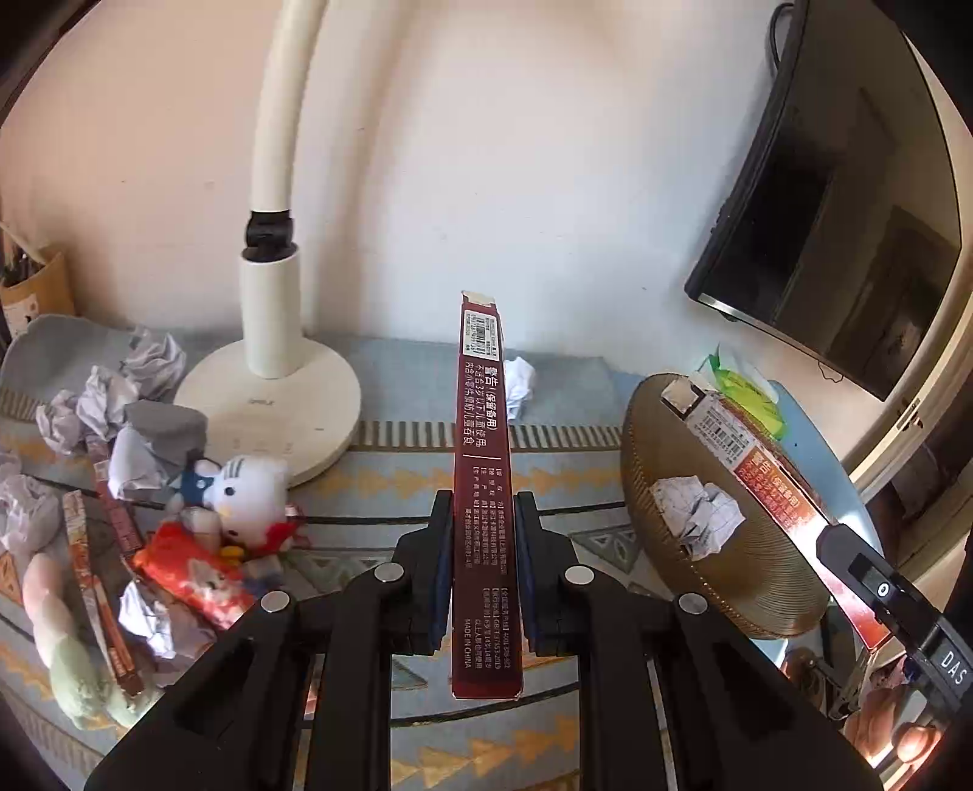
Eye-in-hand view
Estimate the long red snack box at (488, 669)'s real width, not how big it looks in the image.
Best guess: 1.8 centimetres.
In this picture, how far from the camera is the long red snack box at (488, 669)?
Maybe 8.1 centimetres.
